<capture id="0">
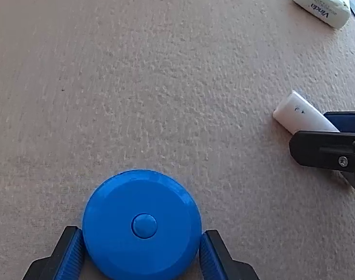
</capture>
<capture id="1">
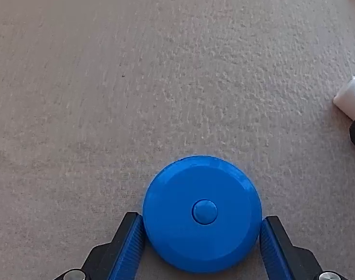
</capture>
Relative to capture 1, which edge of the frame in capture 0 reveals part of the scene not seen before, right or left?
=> right
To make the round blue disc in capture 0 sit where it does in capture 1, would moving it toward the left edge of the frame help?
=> no
